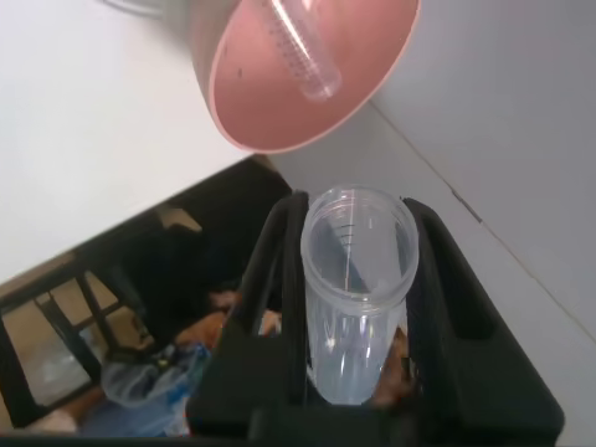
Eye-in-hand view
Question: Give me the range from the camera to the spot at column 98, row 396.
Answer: approx. 75.2 cm

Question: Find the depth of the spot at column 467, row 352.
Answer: approx. 7.3 cm

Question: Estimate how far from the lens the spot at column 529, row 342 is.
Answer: approx. 41.6 cm

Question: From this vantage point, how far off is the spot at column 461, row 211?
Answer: approx. 41.6 cm

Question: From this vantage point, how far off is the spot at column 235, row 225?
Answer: approx. 93.2 cm

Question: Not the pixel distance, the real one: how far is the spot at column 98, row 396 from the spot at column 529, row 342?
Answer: approx. 72.5 cm

